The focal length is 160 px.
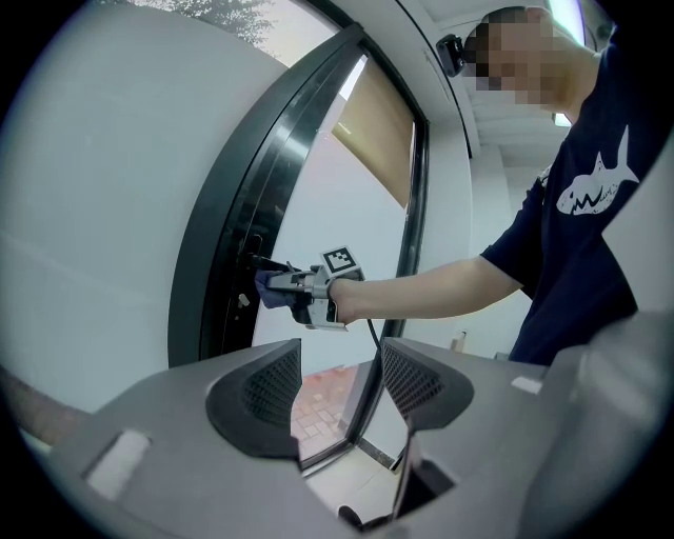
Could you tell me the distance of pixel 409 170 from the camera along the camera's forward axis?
2.649 ft

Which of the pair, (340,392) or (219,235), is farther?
(340,392)

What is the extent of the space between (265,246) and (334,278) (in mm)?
184

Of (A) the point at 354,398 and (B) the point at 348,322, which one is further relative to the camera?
(A) the point at 354,398

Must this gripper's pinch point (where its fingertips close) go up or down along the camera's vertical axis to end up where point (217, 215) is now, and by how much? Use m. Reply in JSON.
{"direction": "up", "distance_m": 0.148}

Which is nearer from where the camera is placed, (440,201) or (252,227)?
(252,227)

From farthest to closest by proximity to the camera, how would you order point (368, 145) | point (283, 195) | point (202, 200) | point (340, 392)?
point (340, 392) > point (368, 145) > point (283, 195) > point (202, 200)

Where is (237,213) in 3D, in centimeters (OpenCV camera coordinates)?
(-19.8, -10.7, 27.2)

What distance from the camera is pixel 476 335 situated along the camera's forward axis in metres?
0.867

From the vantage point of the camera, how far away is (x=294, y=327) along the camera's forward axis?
1.457ft

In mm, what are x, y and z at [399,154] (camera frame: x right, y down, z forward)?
(332, -619, 728)

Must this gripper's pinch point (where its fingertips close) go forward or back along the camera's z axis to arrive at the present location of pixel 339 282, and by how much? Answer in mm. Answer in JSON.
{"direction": "forward", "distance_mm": 184}

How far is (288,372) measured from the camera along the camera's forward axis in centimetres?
7.4

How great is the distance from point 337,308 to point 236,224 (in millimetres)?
255

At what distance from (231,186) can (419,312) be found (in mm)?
424

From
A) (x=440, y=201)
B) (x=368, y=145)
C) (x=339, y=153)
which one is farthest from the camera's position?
(x=440, y=201)

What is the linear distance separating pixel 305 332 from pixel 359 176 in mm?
587

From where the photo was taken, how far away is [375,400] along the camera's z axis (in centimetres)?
79.2

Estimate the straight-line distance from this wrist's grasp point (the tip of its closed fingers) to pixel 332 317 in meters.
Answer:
0.176

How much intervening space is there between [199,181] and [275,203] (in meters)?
0.168

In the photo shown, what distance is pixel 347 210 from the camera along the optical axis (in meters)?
0.535

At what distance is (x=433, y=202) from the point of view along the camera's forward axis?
888mm

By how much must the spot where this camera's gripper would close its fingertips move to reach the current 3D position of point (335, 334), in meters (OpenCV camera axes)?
(-0.020, 0.195, 0.454)

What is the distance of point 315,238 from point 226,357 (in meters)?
0.433

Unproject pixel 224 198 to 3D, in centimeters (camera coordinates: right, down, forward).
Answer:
(-20.9, -12.7, 24.2)

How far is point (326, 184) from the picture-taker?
0.467m

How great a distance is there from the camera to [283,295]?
31.3cm
